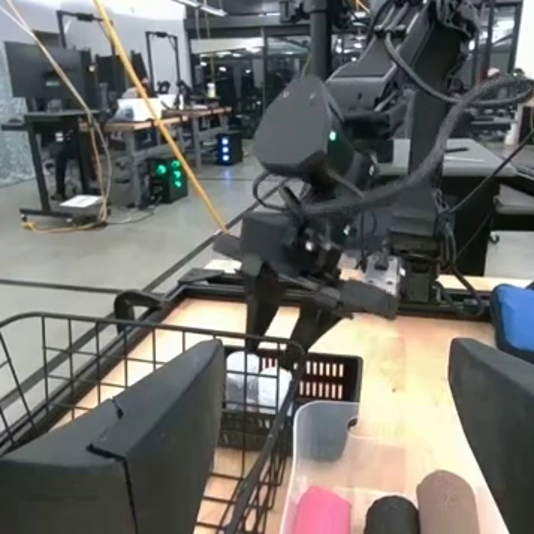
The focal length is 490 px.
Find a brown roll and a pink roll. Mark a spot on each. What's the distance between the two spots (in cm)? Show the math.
Brown roll: pixel (445, 491), depth ≈ 33.1 cm
Pink roll: pixel (322, 509), depth ≈ 32.6 cm
Difference in the image plane ≈ 8.5 cm
Depth difference = 33.1 - 32.6 = 0.5 cm
Total distance = sqrt(difference in the image plane^2 + depth difference^2) = sqrt(8.5^2 + 0.5^2) = 8.5 cm
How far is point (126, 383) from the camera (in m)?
0.550
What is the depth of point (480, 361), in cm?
9.2
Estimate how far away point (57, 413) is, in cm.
50.0
